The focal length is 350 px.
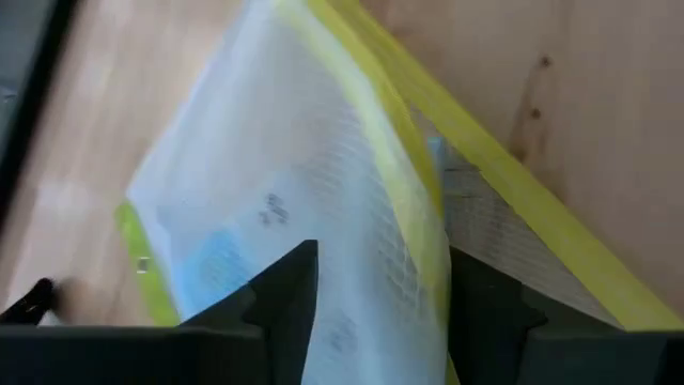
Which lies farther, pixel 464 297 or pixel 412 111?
pixel 412 111

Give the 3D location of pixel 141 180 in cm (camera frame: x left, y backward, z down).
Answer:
(16.9, -28.6, -1.3)

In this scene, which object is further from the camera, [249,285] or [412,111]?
[412,111]

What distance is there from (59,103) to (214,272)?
12.57 inches

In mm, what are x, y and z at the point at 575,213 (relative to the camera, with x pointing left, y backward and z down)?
(-102, -151, 8)

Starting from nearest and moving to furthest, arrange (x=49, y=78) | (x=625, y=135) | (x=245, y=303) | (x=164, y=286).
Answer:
1. (x=245, y=303)
2. (x=625, y=135)
3. (x=164, y=286)
4. (x=49, y=78)

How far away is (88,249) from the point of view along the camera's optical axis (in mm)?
304

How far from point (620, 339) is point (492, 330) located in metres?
0.029

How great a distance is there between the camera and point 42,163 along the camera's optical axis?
37.1cm

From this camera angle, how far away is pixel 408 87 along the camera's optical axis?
0.647 feet

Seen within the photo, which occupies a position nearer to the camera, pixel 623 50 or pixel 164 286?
pixel 623 50

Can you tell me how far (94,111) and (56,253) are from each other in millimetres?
143

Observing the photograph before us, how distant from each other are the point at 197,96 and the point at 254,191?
113 mm

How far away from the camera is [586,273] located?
146mm

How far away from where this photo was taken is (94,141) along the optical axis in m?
0.333

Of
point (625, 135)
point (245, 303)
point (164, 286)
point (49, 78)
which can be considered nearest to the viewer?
point (245, 303)

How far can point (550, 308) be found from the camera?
0.213 ft

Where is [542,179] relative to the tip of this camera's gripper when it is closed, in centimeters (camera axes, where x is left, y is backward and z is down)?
(-8.2, -5.0, -2.7)

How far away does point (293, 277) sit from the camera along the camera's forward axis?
0.076 meters

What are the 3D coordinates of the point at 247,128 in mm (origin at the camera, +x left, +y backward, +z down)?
(63, -226, -43)

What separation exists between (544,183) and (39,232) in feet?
1.461

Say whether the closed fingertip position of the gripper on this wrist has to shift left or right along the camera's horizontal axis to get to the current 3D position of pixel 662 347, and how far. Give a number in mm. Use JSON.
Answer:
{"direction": "right", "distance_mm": 25}

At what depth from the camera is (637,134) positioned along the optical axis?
14.7cm

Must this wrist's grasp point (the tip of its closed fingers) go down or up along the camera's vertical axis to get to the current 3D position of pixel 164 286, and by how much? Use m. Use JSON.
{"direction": "down", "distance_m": 0.047}

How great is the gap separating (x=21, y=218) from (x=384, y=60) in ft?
1.364

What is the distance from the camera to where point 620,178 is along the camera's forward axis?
0.481ft

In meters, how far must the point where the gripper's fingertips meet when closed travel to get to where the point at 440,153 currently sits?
0.093
